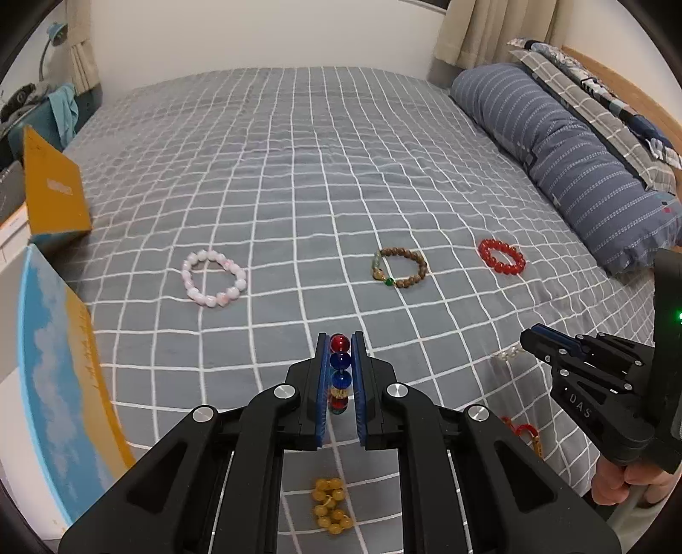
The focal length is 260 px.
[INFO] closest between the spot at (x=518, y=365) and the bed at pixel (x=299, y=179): The spot at (x=518, y=365)
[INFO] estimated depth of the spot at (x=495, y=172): 20.7 in
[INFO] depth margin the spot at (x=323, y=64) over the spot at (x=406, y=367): 21.4 in
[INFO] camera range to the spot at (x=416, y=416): 2.4 in
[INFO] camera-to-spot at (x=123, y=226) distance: 11.0 in
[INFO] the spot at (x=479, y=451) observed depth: 1.8 in
